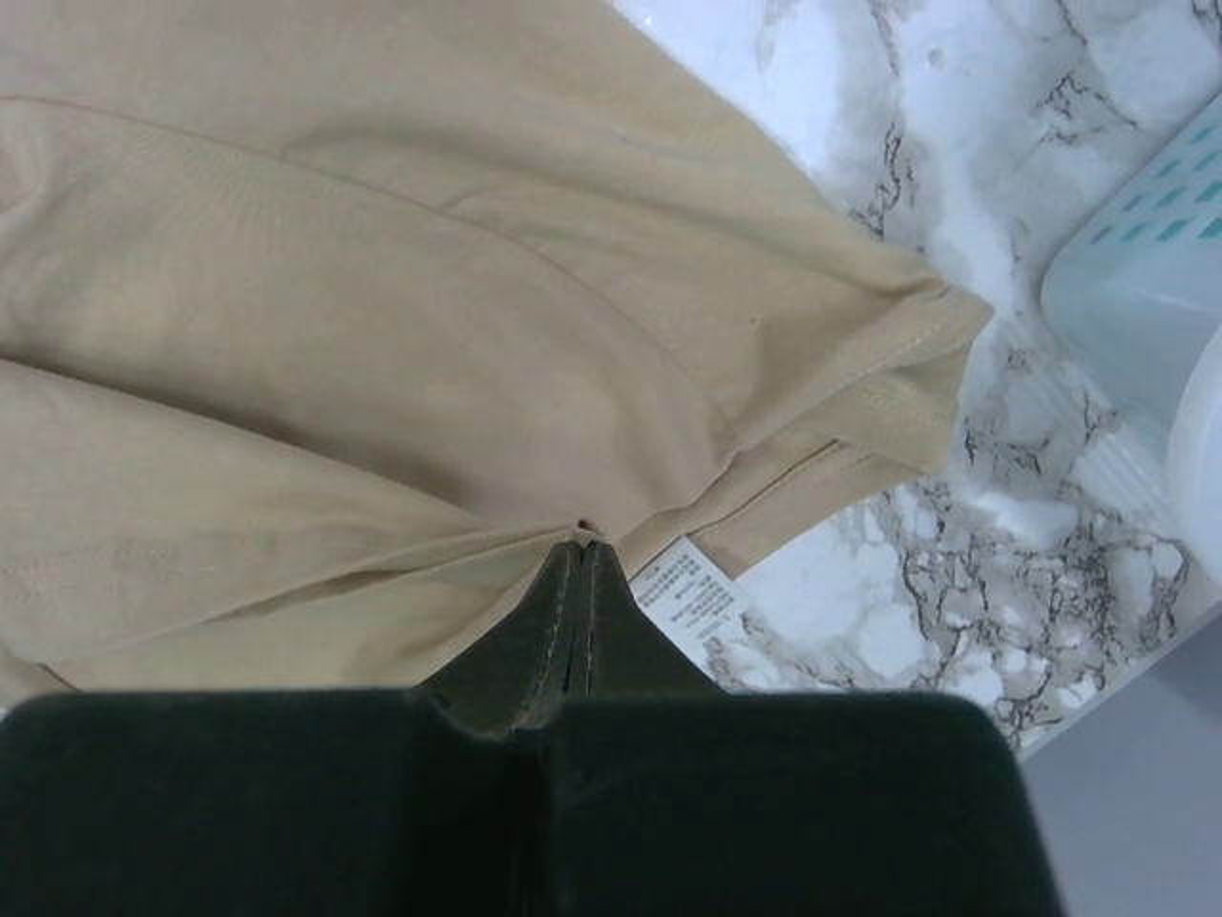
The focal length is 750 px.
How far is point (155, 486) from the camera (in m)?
0.212
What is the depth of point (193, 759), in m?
0.033
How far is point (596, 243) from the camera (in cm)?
19.3
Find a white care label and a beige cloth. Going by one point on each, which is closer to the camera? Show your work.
White care label: at (680, 591), depth ≈ 23.2 cm
Beige cloth: at (388, 291), depth ≈ 19.6 cm
Depths: 19.6 < 23.2
Closer: beige cloth
